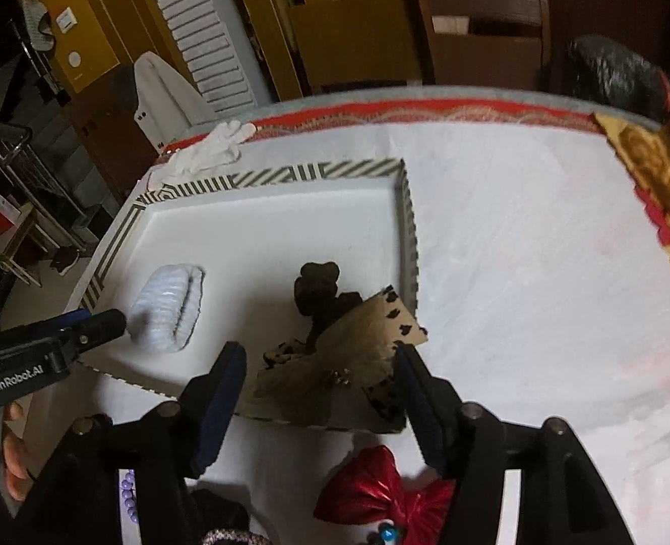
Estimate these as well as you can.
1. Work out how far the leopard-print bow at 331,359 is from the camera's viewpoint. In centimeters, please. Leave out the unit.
16.2
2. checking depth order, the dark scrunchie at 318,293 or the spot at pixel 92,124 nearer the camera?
dark scrunchie at 318,293
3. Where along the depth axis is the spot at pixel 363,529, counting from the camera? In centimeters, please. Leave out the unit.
14.4
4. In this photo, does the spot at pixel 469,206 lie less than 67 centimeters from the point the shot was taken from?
Yes
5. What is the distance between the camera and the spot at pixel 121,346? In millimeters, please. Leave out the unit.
251
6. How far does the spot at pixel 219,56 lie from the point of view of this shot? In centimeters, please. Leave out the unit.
77.4
